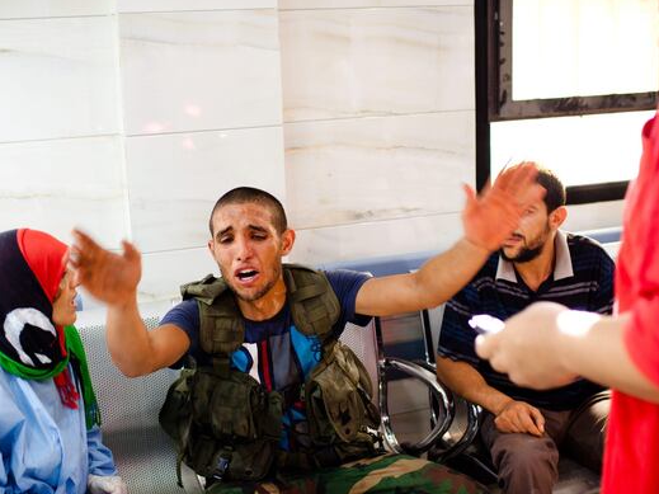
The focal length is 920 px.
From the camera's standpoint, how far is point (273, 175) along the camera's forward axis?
3.92 metres

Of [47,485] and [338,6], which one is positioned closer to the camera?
[47,485]

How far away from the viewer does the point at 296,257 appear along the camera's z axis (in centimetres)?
423

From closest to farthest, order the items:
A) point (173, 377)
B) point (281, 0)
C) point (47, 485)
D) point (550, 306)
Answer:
point (550, 306) < point (47, 485) < point (173, 377) < point (281, 0)

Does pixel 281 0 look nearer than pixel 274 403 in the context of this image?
No

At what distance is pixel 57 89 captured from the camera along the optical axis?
371 centimetres

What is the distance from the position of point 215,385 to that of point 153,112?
1271 mm

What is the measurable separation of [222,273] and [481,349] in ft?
5.98

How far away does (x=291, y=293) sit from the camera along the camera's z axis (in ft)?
10.1

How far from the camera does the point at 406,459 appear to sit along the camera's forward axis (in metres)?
3.11

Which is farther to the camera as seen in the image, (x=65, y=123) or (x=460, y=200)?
(x=460, y=200)

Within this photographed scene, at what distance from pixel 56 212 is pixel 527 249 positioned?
1911 mm

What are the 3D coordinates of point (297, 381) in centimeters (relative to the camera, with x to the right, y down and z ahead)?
(-11, 45, 304)

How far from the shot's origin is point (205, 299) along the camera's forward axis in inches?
117

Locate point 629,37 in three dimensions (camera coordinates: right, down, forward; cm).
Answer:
(158, -110, 493)

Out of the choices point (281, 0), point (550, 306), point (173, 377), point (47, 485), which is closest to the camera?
point (550, 306)

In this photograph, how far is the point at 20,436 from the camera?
2515 mm

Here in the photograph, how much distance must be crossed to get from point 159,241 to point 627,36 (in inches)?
109

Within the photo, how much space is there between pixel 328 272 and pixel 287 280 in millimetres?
165

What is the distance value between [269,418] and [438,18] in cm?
227

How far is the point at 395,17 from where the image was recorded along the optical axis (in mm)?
4285

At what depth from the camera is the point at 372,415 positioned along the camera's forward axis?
3.14m

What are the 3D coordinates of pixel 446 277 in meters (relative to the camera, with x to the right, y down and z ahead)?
(0.35, 0.09, 2.78)
